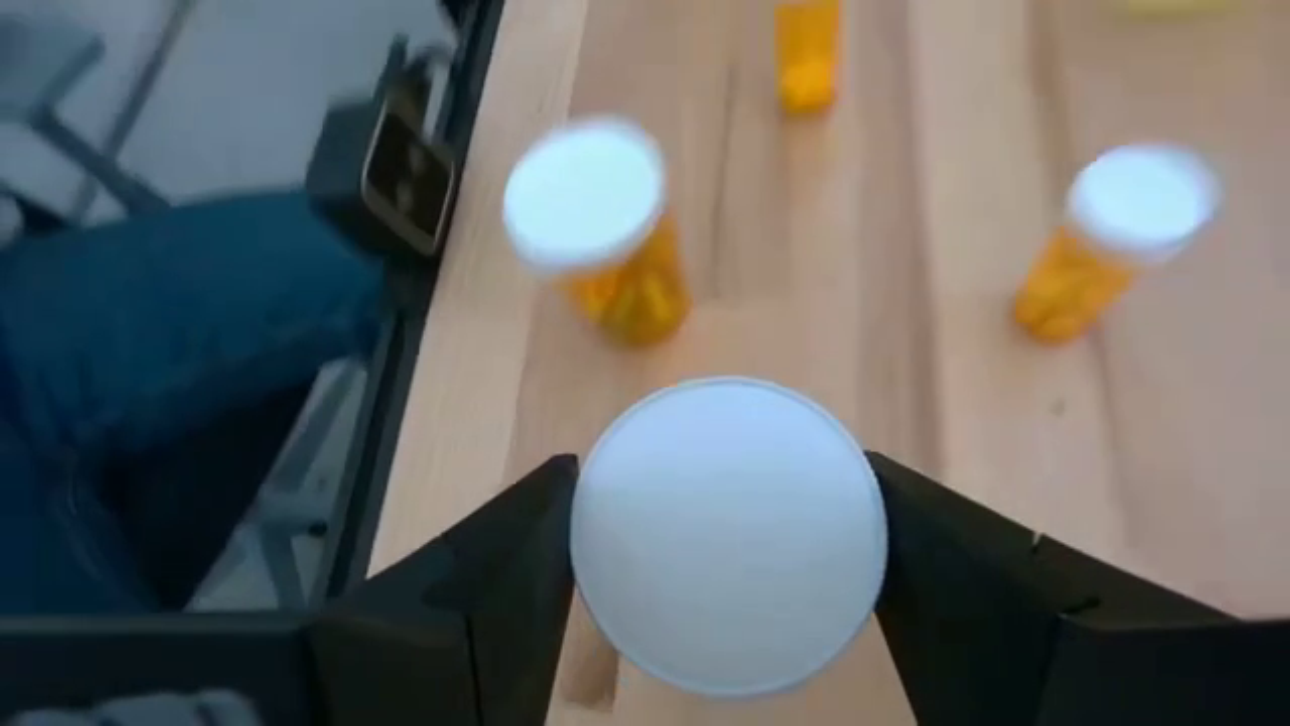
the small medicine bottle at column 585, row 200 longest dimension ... 3 in
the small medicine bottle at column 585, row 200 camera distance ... 7 in
